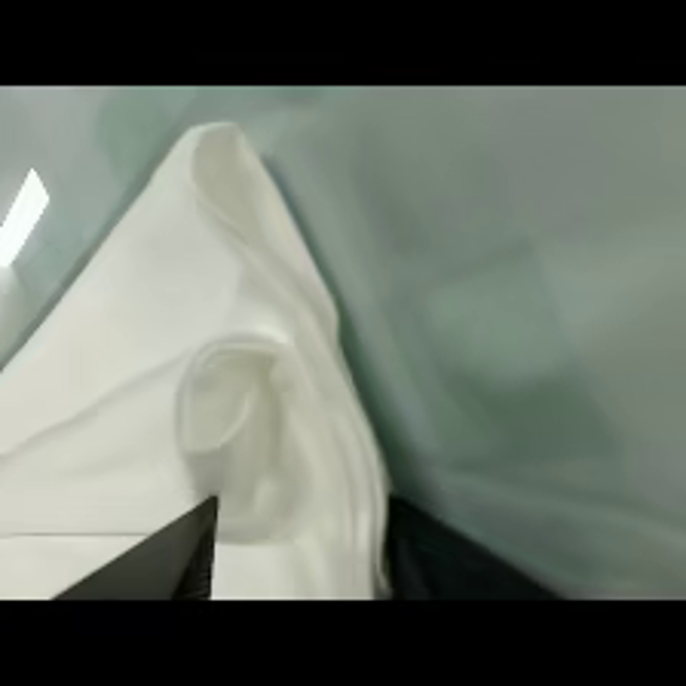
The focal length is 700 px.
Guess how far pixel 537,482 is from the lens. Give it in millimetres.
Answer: Around 144 mm.
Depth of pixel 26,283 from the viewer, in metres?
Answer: That's 0.292 m.
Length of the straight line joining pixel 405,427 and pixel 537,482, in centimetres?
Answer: Somewhere around 3.4 cm.
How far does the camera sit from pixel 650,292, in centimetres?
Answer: It's 11.3 cm away.
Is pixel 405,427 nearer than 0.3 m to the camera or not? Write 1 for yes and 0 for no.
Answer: 1
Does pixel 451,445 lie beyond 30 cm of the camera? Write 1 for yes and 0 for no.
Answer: 0
